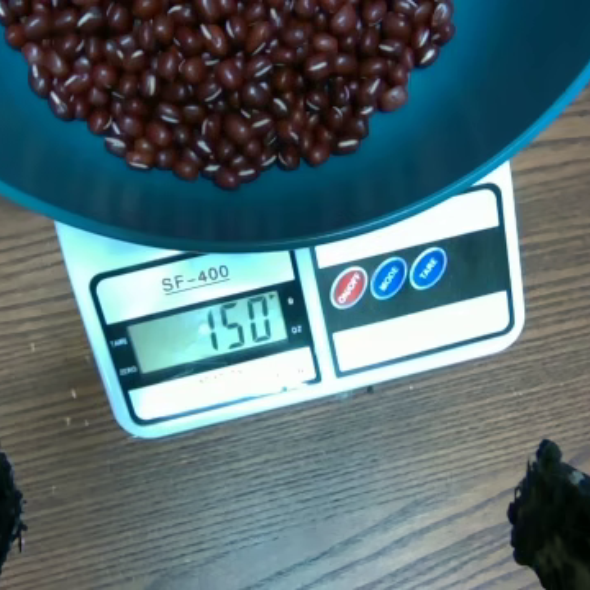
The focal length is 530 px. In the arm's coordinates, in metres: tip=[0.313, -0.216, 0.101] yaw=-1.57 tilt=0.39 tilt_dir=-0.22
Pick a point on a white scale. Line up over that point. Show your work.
White scale: pixel (235, 335)
Where the gripper would land: (253, 371)
Error right in the picture: about -0.007 m
Error up in the picture: about 0.013 m
Picture right, in the arm's axes = (cos(yaw), sin(yaw)) = (cos(-1.57), sin(-1.57)) = (0.001, -1.000)
Picture up, in the arm's axes = (-sin(yaw), cos(yaw)) = (1.000, 0.001)
Move = error right * picture right + error up * picture up = -0.007 * (0.001, -1.000) + 0.013 * (1.000, 0.001) = (0.013, 0.007) m
Target = tip + move = (0.313, -0.216) + (0.013, 0.007) = (0.326, -0.209) m
Distance to move = sqrt(0.013^2 + 0.007^2) = 0.015 m
Lined up already (within 0.02 m)? 0.015 < 0.02, so yes
